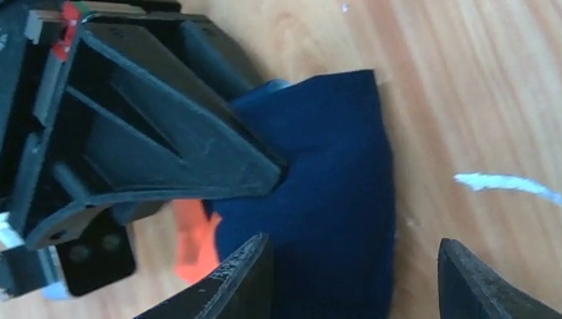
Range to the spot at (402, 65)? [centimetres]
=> Estimated at 17.6 centimetres.
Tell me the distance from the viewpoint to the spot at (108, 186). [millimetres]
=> It's about 208 millimetres away.
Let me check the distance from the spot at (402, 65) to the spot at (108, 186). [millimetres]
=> I get 115 millimetres.
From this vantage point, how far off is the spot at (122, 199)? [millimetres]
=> 204 millimetres or so.
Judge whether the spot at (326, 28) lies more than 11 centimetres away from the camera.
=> Yes
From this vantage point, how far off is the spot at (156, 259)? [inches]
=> Depth: 11.3 inches.
